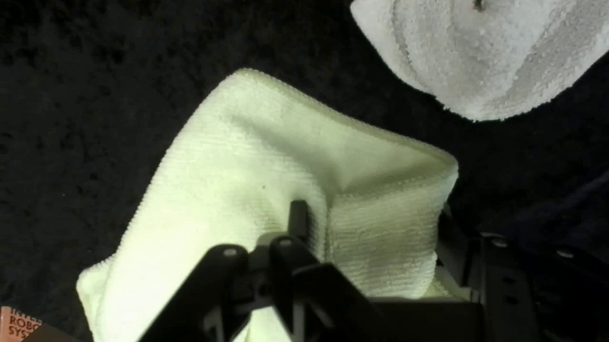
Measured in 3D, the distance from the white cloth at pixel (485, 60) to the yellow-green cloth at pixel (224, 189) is 12 centimeters.
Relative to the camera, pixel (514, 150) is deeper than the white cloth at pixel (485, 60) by 4 centimeters.
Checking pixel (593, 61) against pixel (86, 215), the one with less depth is pixel (593, 61).
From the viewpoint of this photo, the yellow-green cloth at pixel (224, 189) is 17 centimeters away.
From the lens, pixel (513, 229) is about 18 centimeters away.
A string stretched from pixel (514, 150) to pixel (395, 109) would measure 6 centimeters.
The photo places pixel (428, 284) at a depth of 16 centimeters.
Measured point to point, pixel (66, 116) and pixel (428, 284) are 21 centimeters apart.
